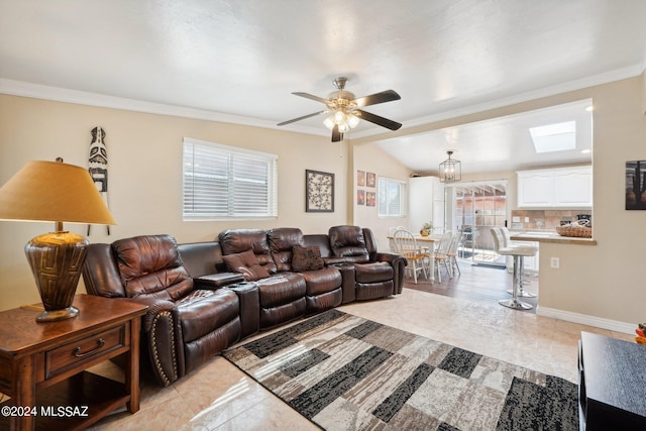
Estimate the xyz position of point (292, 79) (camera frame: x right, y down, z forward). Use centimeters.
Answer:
(-33, -144, 295)

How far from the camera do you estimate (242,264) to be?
11.0 ft

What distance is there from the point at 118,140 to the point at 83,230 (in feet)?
3.42

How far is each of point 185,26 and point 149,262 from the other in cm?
207

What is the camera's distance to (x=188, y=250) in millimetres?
3234

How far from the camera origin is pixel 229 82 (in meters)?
2.96

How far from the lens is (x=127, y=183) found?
3.17m

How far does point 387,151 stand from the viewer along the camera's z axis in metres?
6.66

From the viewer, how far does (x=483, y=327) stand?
10.1 ft

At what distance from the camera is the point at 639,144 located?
288 cm

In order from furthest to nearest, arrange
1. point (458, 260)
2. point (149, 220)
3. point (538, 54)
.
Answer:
1. point (458, 260)
2. point (149, 220)
3. point (538, 54)

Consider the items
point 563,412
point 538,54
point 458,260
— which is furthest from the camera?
point 458,260

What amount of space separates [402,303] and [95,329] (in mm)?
3410

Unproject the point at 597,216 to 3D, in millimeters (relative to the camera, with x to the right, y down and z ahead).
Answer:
(3073, 11, 3121)

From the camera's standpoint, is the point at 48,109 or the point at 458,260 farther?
the point at 458,260

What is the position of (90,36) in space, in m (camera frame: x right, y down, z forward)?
(-1.76, -1.36, 2.11)

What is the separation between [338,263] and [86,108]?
3.50 metres

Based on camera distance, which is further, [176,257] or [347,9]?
[176,257]

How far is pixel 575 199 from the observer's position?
5586 millimetres

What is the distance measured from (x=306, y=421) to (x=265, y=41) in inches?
108

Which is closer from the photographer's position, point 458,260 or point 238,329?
point 238,329

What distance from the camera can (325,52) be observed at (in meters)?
2.45

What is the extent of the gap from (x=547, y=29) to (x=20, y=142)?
4761 mm
